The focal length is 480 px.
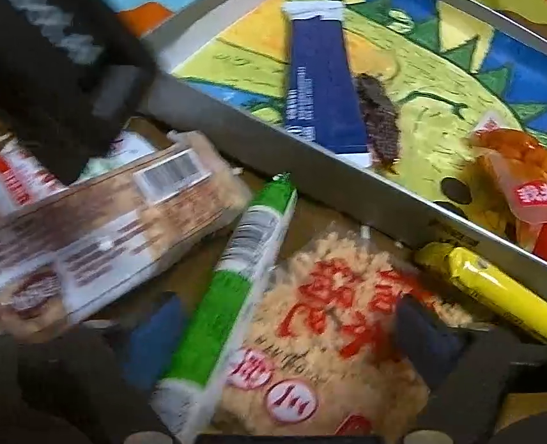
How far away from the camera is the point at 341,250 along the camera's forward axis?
0.626 ft

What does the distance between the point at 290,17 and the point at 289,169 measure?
0.513 ft

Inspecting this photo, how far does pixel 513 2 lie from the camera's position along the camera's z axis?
0.38 metres

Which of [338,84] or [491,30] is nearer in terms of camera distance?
[338,84]

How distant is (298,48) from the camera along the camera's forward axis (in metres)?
0.29

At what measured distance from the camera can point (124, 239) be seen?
152mm

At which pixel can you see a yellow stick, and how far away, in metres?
(501,300), 0.163 metres

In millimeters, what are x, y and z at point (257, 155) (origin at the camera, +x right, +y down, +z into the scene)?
(-8, -32, 231)

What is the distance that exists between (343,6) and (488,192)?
181 millimetres

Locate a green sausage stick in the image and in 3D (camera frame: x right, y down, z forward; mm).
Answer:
[230,300], at (-14, 26, 155)

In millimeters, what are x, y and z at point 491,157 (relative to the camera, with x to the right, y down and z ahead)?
(108, -31, 219)

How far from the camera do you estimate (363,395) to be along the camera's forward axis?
148mm

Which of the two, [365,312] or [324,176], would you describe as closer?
[365,312]

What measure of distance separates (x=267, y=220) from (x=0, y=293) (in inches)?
4.00

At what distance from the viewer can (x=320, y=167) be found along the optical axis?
8.47 inches

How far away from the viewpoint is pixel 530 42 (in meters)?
0.35

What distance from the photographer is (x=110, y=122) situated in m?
0.07

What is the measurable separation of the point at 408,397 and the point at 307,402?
0.04 m

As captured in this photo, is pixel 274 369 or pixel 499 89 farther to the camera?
pixel 499 89
